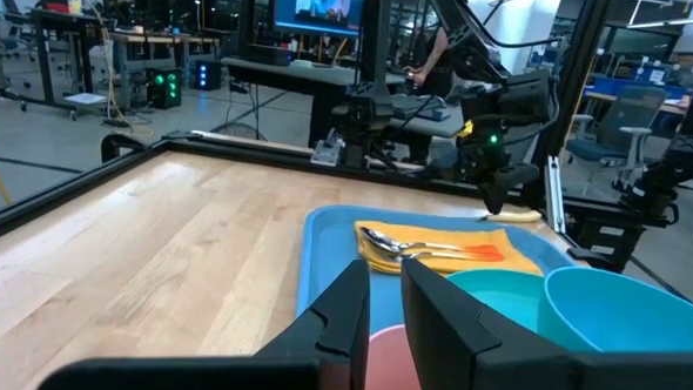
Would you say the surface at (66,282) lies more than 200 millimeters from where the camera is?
Yes
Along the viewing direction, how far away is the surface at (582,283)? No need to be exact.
33 centimeters
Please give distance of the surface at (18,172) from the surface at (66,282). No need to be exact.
292 centimeters
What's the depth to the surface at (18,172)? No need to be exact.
252 centimeters
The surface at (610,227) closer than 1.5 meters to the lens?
Yes
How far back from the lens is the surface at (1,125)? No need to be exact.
330 centimeters
